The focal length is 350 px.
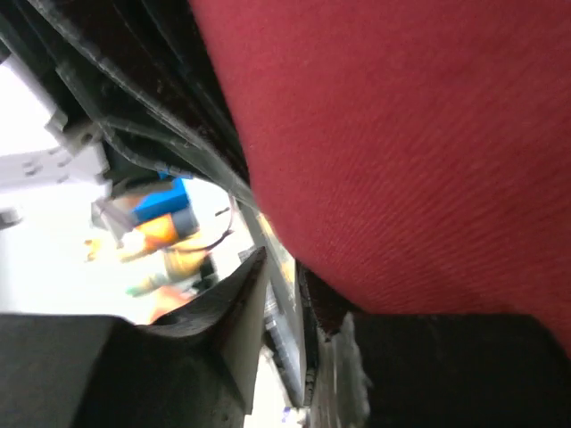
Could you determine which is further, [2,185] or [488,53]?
[2,185]

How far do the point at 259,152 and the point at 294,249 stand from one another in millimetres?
35

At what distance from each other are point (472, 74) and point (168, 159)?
13.8cm

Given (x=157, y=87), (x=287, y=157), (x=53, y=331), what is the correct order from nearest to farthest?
(x=53, y=331), (x=287, y=157), (x=157, y=87)

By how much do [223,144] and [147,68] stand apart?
3.6cm

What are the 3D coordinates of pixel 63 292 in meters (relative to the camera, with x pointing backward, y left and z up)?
(-2.011, 1.328, -0.464)

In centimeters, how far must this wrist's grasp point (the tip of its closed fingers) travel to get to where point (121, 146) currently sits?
8.7

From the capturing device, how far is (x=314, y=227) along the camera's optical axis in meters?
0.099

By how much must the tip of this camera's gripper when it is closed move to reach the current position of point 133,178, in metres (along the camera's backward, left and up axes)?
(-0.269, 0.186, 0.058)

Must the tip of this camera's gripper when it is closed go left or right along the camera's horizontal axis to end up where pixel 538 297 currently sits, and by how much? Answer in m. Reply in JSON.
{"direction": "right", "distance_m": 0.046}

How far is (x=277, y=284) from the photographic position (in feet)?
1.200

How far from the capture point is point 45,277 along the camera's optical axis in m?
2.002

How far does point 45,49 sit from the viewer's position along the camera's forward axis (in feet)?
0.395

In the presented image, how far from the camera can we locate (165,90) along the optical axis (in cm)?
12.2

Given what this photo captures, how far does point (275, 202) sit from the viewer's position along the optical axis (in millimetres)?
115

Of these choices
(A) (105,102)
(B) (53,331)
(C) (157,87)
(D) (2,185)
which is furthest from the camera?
(D) (2,185)

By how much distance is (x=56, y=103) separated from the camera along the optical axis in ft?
0.492

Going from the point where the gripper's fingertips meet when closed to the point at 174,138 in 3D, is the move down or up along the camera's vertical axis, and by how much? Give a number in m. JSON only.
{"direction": "up", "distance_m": 0.049}

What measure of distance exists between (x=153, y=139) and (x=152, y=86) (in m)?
0.035

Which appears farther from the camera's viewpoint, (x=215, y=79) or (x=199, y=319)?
(x=215, y=79)

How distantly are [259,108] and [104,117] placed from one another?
0.273ft

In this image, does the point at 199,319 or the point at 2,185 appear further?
the point at 2,185

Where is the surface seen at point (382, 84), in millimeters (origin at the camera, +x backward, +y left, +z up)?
(-65, -17, 24)

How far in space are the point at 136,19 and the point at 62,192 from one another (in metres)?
0.338

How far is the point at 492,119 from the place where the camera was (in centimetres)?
5.2

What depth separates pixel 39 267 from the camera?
1996 millimetres

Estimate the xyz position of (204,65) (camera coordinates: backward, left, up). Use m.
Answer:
(-0.128, 0.032, 0.054)
